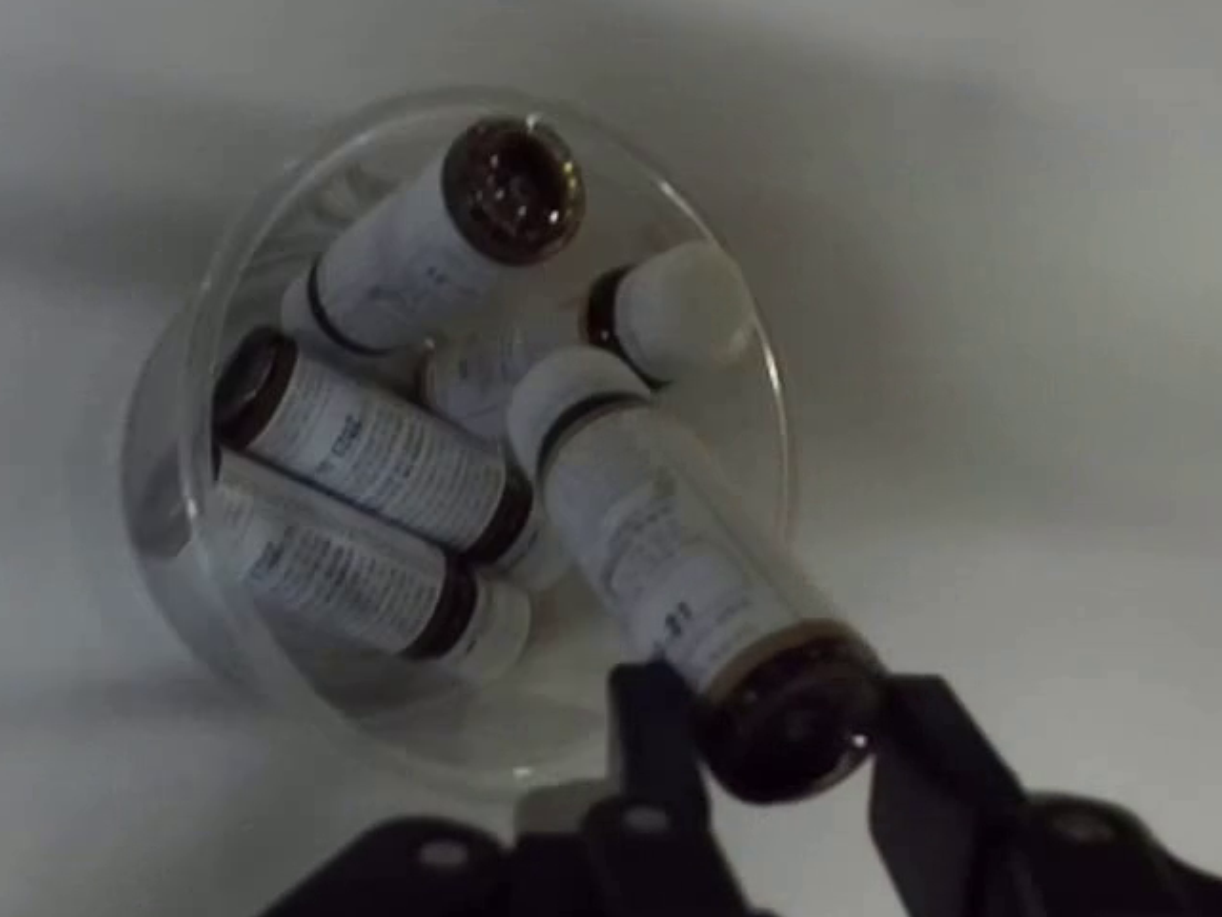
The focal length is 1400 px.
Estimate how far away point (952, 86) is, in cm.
39.6
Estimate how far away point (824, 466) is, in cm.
36.8
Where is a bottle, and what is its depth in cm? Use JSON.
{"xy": [710, 599], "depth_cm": 17.2}
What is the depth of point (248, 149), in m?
0.28
